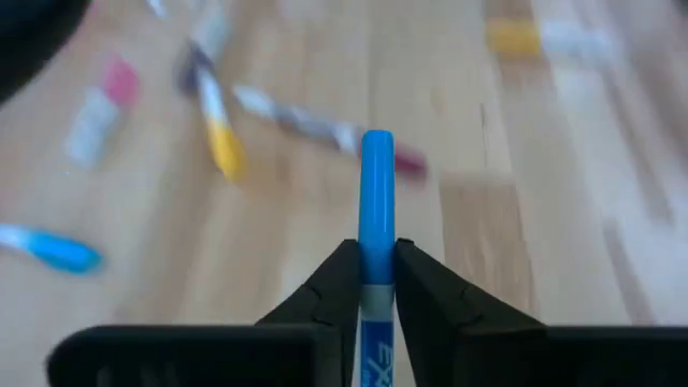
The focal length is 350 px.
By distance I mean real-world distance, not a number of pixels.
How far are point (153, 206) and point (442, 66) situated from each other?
0.221 metres

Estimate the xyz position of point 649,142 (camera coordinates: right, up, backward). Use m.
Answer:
(0.197, 0.035, -0.224)

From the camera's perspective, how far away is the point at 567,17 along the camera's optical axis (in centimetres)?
28.5

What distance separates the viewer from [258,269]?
187 millimetres

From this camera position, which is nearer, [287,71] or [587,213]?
[587,213]

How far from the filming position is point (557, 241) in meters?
0.193

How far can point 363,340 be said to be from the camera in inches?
3.91

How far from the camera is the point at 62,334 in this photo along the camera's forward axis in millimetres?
173

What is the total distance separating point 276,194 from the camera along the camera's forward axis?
8.25 inches

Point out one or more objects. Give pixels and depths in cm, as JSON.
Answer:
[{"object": "white barrel", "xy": [375, 290], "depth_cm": 10.0}, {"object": "blue marker", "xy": [375, 184], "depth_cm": 10.7}]

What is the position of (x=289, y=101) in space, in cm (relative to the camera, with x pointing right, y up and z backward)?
(-4.0, 6.7, -24.5)

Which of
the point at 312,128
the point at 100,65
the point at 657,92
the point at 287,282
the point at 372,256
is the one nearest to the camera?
the point at 372,256

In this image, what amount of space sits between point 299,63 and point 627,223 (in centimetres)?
23.7

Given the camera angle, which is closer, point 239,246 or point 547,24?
point 239,246

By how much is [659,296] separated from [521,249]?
0.228 ft

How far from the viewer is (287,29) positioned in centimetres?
28.2

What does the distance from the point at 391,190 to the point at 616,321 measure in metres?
0.151

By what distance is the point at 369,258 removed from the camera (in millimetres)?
101
